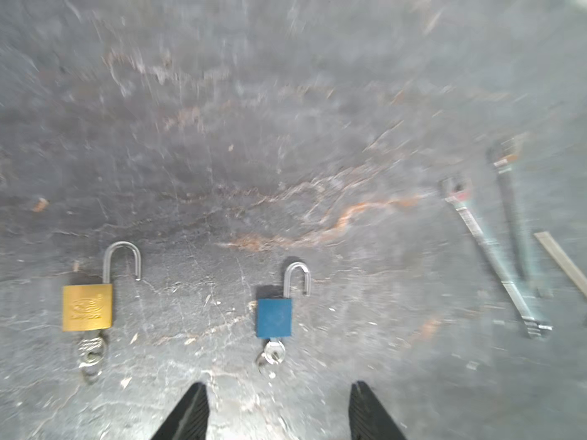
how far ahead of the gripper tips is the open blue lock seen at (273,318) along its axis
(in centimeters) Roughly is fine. 9 cm
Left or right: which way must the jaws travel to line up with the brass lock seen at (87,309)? left
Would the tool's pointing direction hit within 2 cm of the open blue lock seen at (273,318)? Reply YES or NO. NO
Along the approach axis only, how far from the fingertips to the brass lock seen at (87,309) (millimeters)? 66 mm
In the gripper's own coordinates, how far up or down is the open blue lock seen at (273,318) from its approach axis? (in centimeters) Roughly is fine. 4 cm down
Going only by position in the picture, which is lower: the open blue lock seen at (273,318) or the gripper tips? the gripper tips
